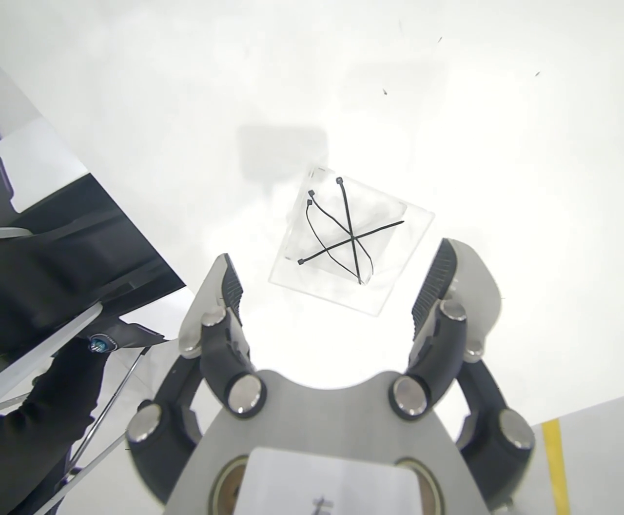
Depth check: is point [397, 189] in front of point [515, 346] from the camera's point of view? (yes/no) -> yes
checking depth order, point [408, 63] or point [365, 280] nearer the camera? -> point [408, 63]
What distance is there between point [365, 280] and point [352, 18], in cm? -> 20.0 cm
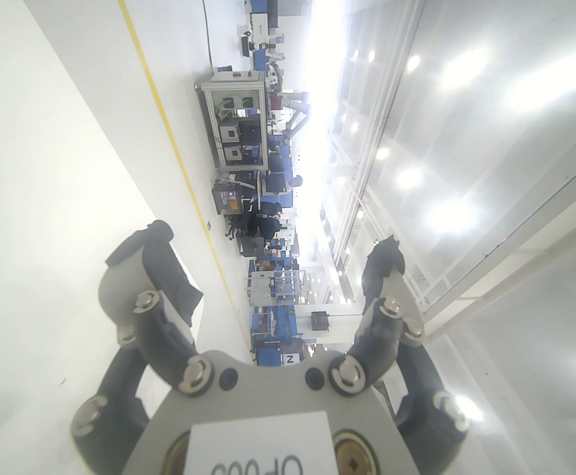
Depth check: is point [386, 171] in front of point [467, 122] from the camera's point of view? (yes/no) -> no
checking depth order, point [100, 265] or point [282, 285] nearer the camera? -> point [100, 265]
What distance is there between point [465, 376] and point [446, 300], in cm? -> 152.7 cm
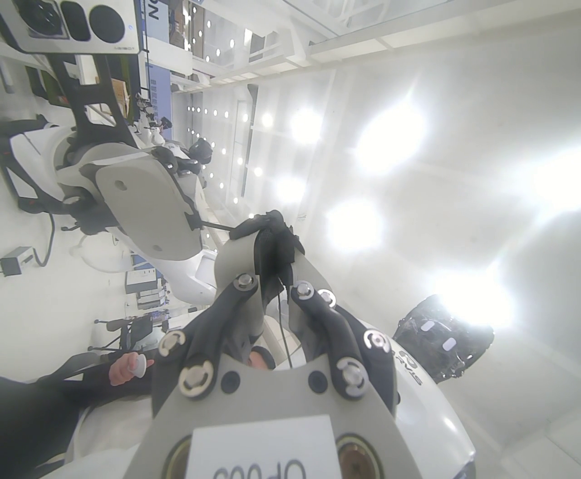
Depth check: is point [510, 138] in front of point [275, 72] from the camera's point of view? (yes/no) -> yes
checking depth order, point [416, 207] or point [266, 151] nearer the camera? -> point [416, 207]
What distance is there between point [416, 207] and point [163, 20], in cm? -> 620.1 cm
